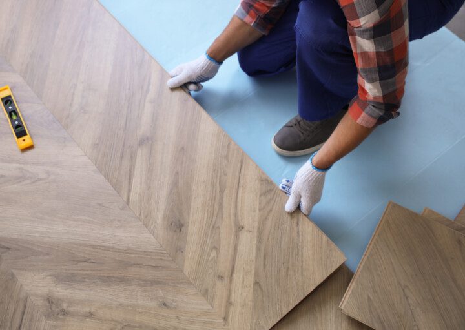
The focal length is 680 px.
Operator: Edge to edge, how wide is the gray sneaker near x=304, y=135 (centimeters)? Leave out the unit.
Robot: 12.1
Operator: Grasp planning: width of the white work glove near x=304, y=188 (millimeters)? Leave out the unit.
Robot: 112
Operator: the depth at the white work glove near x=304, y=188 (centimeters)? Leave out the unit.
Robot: 181.2
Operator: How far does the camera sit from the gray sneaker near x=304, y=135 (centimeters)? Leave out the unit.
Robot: 206.1
